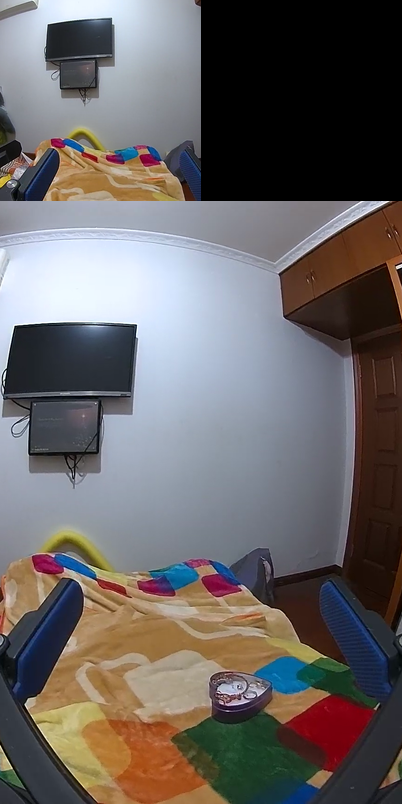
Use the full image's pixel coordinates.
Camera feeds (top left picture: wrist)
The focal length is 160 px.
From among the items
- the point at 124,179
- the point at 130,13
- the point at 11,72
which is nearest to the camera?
the point at 124,179

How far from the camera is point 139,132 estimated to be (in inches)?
65.60

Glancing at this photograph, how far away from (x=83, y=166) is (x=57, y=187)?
0.892 feet

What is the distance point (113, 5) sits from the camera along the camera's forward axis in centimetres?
159.6

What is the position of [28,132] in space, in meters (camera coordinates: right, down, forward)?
(-0.893, 0.383, 1.790)

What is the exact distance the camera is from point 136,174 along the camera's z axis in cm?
74.4

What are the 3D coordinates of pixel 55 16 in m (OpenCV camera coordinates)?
(-0.558, -0.997, 1.668)

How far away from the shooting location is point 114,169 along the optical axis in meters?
0.817

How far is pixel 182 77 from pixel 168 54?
29.3 cm

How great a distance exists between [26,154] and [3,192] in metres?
1.296

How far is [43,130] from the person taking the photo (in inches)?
69.62

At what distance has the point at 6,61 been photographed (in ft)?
5.783

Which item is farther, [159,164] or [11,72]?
[11,72]

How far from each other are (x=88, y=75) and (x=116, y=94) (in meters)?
0.355

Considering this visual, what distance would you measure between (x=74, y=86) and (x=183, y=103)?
3.932ft

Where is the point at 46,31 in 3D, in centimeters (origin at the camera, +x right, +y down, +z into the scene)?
(-65.0, -81.4, 169.0)

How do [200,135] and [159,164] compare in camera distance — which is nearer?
[159,164]

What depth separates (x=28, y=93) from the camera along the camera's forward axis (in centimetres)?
175.6

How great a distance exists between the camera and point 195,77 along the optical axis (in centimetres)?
156.3

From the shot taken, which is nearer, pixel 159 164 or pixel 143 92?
pixel 159 164

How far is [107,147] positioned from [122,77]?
0.784 meters

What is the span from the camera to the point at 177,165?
1.336 m

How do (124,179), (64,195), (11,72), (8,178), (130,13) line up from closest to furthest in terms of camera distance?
1. (64,195)
2. (124,179)
3. (8,178)
4. (130,13)
5. (11,72)
